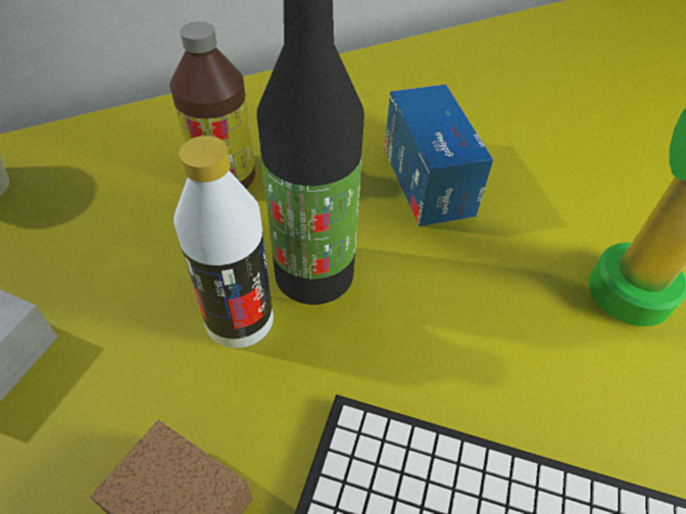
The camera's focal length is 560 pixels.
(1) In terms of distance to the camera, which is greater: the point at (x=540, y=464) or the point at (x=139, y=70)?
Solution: the point at (x=139, y=70)
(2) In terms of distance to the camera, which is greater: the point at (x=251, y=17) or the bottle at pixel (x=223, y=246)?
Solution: the point at (x=251, y=17)
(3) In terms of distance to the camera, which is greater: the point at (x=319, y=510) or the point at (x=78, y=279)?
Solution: the point at (x=78, y=279)
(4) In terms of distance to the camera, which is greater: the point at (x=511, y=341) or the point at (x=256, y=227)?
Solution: the point at (x=511, y=341)
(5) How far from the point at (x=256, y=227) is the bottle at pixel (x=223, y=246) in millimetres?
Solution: 29 millimetres
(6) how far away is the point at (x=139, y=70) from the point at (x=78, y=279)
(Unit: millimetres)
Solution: 541 millimetres
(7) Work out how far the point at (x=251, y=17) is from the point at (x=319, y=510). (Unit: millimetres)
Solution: 832 millimetres
